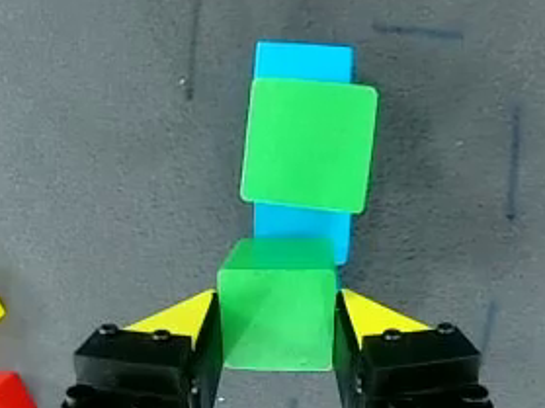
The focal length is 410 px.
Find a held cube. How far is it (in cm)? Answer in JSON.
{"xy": [276, 291], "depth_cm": 9.4}
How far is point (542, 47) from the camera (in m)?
0.14
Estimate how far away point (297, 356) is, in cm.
9.5
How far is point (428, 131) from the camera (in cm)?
14.8
